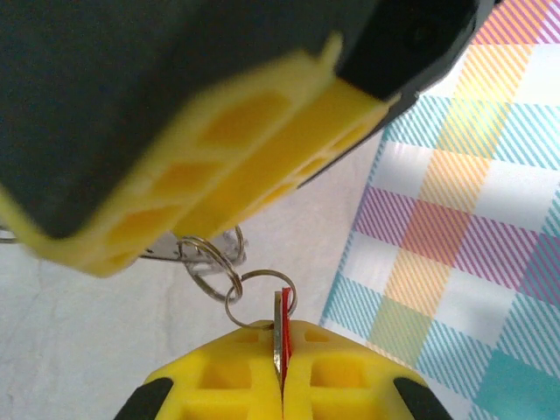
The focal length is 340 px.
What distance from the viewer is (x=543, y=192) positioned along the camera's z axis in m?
0.48

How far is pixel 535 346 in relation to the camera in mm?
465

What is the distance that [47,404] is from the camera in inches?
11.82

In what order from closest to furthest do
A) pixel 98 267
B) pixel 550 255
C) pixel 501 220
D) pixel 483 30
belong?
pixel 98 267 < pixel 550 255 < pixel 501 220 < pixel 483 30

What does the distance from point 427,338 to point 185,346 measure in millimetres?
382

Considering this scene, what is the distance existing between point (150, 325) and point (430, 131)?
51.6cm

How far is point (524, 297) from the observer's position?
1.566ft

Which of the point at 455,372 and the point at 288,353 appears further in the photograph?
the point at 455,372

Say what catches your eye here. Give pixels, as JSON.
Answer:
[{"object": "red key tag", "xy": [285, 306]}, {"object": "split ring", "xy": [262, 297]}]

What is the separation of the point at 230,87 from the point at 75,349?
348 millimetres

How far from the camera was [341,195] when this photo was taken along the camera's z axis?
21.75 inches

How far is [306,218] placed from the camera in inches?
19.66

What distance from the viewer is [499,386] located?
1.590 feet

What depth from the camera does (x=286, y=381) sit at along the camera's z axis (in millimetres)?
62

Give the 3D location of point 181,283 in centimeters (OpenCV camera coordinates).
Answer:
(-10.1, 7.7, 36.9)

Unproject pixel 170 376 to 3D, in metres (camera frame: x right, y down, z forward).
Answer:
(-0.020, 0.031, 0.064)

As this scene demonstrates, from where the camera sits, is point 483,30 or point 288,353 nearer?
point 288,353

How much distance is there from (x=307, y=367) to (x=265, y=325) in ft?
0.07
